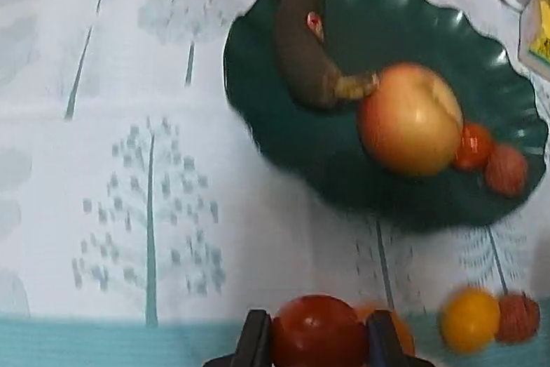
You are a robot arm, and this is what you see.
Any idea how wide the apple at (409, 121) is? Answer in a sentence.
That'd be about 2.3 in.

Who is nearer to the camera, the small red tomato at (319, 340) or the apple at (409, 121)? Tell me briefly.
Should be the small red tomato.

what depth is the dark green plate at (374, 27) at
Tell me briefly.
13.2 in or so.

